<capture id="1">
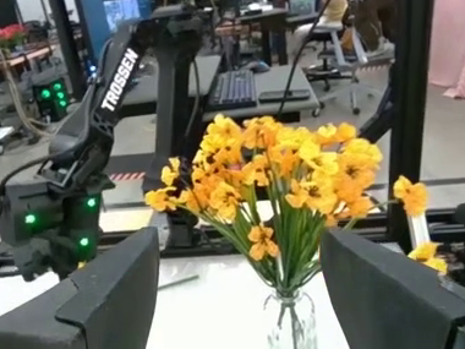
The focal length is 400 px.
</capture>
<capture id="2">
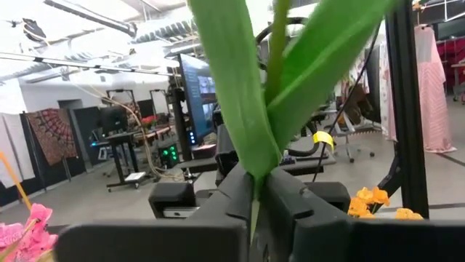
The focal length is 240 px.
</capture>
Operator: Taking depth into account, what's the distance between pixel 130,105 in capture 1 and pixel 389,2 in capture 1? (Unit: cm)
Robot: 316 centimeters
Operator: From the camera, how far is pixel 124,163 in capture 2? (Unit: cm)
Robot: 452 centimeters
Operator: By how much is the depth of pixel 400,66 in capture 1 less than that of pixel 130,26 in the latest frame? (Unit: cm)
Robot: 381 centimeters
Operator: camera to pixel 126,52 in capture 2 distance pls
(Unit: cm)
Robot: 487 centimeters
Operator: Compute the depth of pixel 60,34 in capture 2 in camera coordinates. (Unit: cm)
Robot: 411 centimeters
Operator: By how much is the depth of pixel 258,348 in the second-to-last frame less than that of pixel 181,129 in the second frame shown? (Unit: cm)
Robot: 77 centimeters
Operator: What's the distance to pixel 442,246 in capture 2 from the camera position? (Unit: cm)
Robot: 4 centimeters
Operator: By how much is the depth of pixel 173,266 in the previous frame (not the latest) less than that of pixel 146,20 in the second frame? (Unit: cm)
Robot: 374 centimeters
